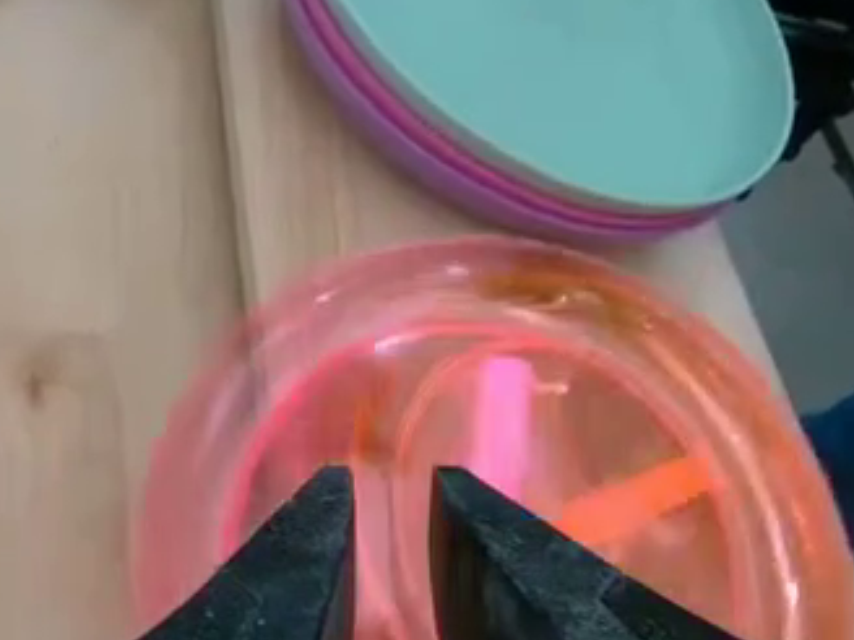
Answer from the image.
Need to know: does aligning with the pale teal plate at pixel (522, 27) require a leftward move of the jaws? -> No.
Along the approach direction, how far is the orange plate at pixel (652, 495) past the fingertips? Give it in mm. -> 123
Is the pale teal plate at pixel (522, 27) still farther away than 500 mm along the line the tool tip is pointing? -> No.
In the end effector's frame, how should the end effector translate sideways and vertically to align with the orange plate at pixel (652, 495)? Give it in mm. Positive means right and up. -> [87, -62]
